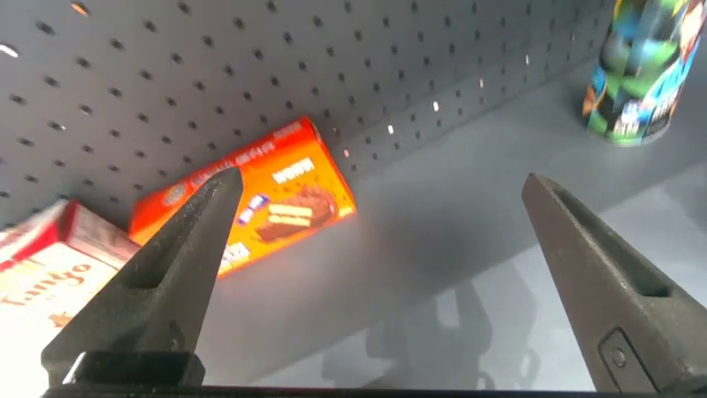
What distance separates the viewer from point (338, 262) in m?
0.34

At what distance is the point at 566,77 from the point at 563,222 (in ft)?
1.17

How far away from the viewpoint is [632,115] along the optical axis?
288 millimetres

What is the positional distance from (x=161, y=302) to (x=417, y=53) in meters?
0.30

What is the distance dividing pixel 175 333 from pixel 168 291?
11mm

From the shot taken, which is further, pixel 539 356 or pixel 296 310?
pixel 296 310

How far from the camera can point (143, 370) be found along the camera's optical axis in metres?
0.07

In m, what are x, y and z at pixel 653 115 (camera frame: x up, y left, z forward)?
(0.072, -0.235, 0.287)

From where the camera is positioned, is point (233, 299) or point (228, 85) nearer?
point (228, 85)

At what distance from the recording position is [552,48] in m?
0.36

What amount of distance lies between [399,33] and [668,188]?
0.25 metres

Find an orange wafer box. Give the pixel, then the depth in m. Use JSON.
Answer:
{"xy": [260, 199], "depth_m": 0.315}

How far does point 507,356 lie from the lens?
0.25 meters

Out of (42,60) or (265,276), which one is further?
(265,276)

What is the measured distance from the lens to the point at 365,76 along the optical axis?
313mm

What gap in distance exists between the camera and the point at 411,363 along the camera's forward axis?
0.27 meters

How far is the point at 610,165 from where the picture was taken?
0.31 metres

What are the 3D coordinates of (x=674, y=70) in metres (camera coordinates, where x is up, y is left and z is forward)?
(0.096, -0.224, 0.256)
